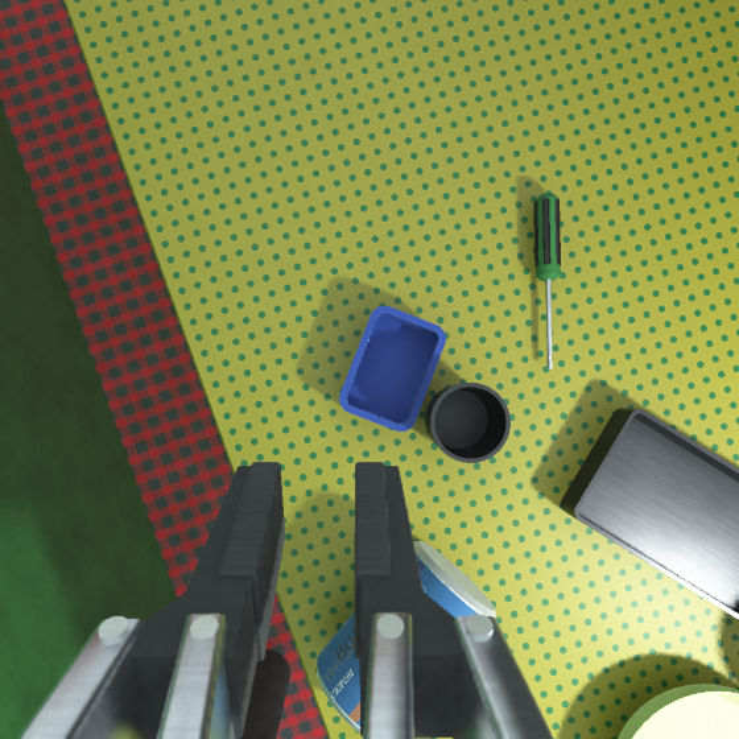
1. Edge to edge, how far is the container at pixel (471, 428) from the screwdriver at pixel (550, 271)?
approx. 51 mm
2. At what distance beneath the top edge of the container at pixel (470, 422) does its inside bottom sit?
approx. 47 mm
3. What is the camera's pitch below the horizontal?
approx. 88 deg
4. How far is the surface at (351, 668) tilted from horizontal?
approx. 40 deg
